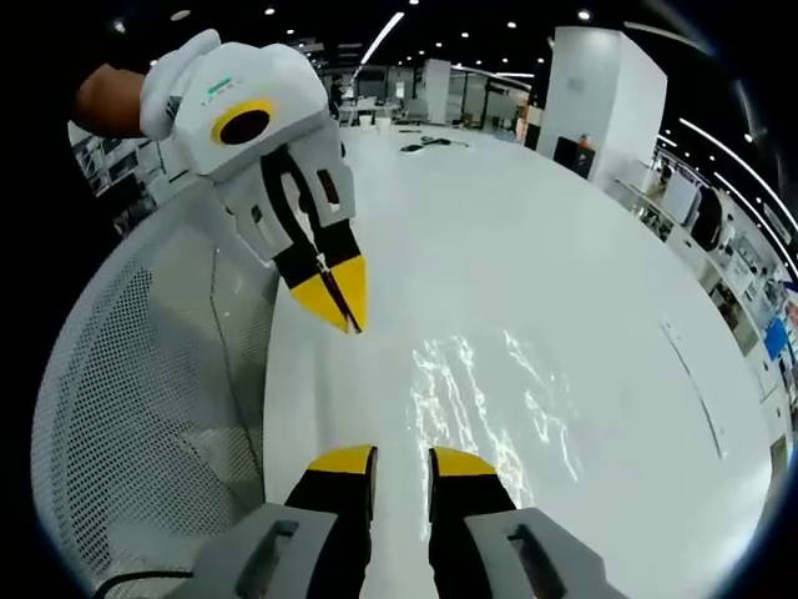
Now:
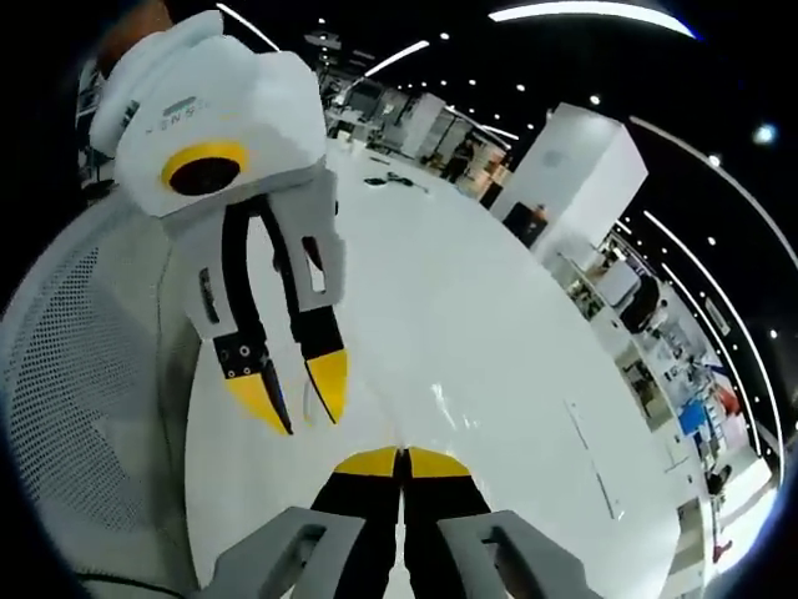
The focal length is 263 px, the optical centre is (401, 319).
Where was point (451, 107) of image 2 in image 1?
[459, 65]
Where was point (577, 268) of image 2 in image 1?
[637, 191]
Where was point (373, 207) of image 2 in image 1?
[415, 171]
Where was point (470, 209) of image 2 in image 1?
[514, 152]
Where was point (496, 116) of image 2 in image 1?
[505, 60]
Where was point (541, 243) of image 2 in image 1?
[596, 172]
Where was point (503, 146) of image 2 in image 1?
[524, 88]
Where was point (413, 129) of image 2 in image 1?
[432, 97]
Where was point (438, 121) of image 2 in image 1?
[452, 82]
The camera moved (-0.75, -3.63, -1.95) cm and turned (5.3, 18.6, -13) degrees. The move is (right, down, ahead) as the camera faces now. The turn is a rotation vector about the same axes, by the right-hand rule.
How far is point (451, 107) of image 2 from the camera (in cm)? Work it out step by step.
In image 1: (459, 65)
Lens distortion: too large to triangulate
Estimated depth ≈ 432.9 cm
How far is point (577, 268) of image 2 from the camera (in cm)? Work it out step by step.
In image 1: (637, 191)
Lens distortion: too large to triangulate
Estimated depth ≈ 218.1 cm
